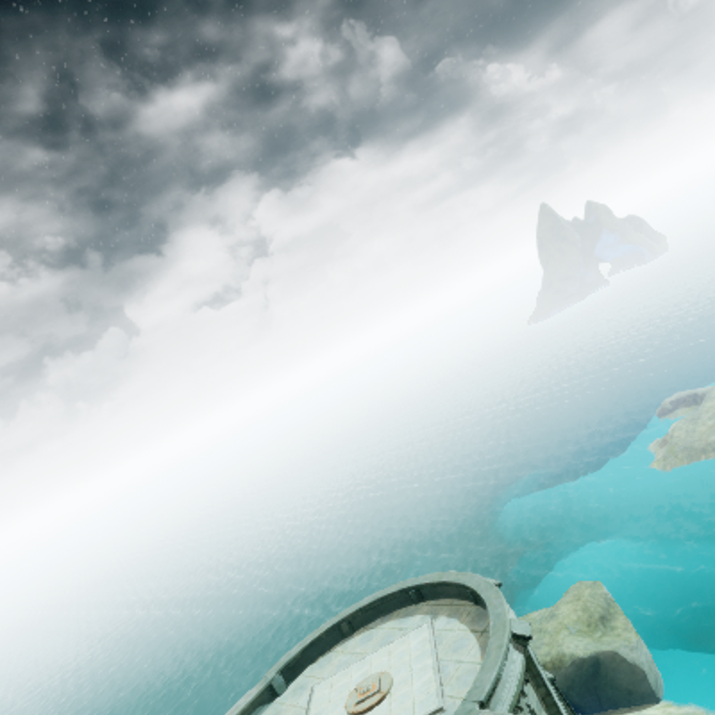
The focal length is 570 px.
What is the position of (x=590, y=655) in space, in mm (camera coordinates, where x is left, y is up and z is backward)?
(-11596, -14580, -28005)

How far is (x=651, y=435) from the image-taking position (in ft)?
184

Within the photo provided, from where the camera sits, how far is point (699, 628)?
3530cm

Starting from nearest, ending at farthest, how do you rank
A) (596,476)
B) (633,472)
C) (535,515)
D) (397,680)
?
1. (397,680)
2. (633,472)
3. (596,476)
4. (535,515)

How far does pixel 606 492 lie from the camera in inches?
2026

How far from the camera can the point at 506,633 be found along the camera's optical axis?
63.2 ft

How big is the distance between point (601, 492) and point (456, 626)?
113ft

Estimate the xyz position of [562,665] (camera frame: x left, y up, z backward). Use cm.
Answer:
(-1020, -1511, -2818)

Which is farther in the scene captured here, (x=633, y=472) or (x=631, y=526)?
(x=633, y=472)

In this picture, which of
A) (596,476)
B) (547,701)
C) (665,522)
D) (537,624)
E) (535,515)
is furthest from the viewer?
(535,515)

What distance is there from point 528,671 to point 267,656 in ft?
215

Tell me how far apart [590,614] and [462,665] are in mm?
13869

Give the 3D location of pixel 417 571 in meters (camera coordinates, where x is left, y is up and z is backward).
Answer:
(-7.39, -24.80, -67.82)

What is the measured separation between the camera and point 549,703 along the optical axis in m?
19.8

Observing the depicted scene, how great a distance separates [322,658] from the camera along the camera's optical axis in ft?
88.5

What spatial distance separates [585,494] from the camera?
54.2 meters

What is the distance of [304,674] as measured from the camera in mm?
26516

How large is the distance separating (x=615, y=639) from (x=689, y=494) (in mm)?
21571

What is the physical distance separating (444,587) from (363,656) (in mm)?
4369

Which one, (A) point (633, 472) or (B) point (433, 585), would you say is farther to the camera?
(A) point (633, 472)

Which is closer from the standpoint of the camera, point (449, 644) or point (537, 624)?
point (449, 644)

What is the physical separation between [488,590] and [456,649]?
241 centimetres

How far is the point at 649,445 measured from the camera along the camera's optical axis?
5370 centimetres
